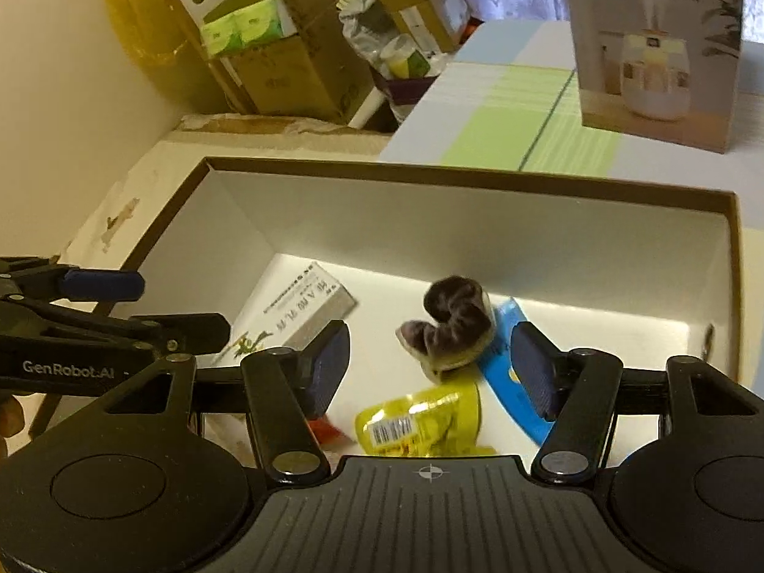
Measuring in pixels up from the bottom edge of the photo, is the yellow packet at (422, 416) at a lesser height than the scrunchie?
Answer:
Yes
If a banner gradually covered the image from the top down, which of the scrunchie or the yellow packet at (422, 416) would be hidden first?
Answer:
The scrunchie
